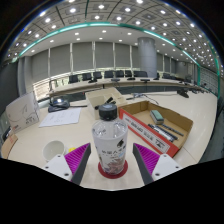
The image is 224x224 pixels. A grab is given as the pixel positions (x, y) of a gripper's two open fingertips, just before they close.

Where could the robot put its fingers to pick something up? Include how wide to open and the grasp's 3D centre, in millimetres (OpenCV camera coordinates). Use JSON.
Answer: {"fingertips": [[90, 121], [131, 128]], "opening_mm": 73, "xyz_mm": [-6, 21, 141]}

